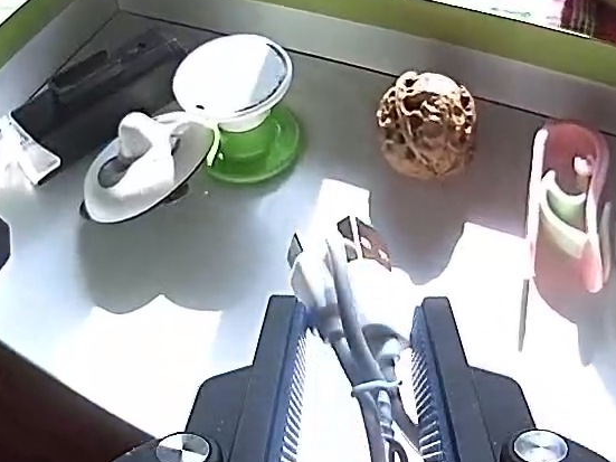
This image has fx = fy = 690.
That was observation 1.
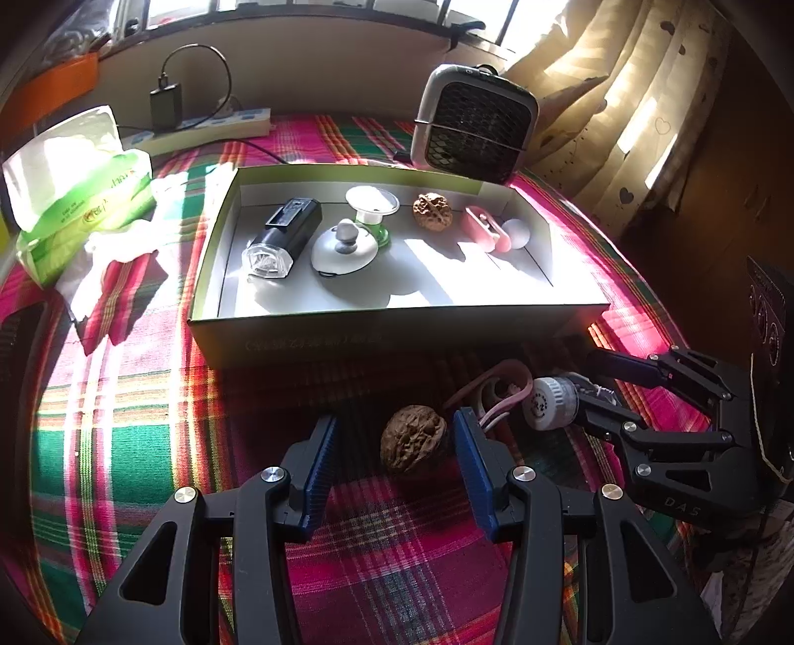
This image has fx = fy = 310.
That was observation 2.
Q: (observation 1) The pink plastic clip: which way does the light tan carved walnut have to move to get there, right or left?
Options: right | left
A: right
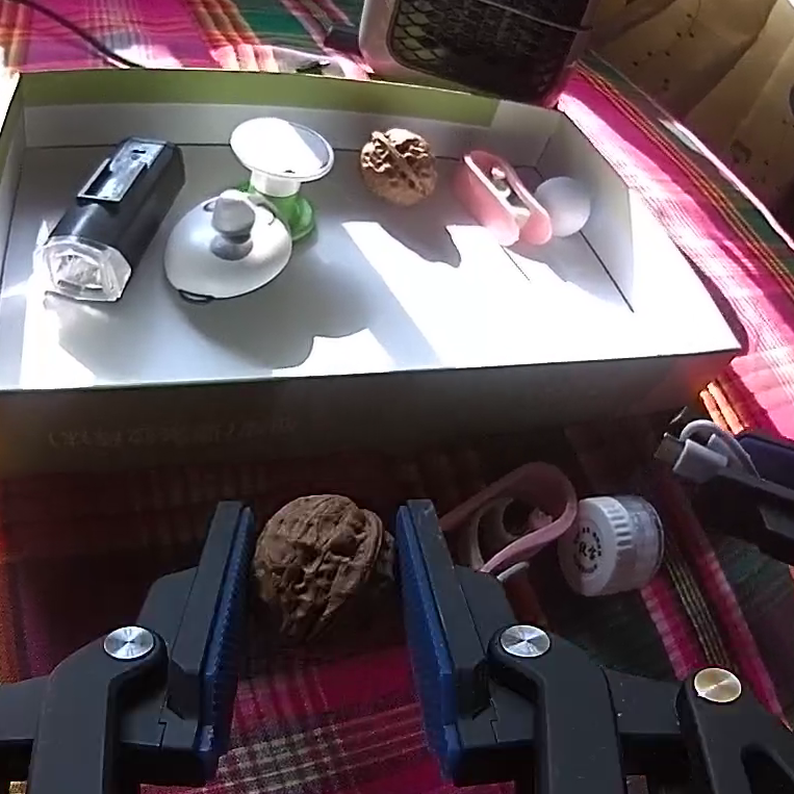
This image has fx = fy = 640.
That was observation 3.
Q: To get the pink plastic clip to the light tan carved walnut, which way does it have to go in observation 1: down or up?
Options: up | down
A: up
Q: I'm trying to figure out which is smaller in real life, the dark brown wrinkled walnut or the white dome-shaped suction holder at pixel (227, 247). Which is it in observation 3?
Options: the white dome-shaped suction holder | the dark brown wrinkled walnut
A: the dark brown wrinkled walnut
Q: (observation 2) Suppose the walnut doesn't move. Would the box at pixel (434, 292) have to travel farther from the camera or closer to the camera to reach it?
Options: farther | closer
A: closer
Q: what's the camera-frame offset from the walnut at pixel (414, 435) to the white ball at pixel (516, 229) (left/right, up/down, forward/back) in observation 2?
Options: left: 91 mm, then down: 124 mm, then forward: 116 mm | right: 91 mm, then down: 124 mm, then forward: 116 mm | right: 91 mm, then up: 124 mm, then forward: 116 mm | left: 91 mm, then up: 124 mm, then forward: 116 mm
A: right: 91 mm, then up: 124 mm, then forward: 116 mm
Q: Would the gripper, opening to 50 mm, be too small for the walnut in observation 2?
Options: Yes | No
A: No
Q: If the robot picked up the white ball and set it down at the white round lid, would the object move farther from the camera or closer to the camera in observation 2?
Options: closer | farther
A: closer
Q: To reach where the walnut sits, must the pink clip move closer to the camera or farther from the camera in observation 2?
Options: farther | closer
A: closer
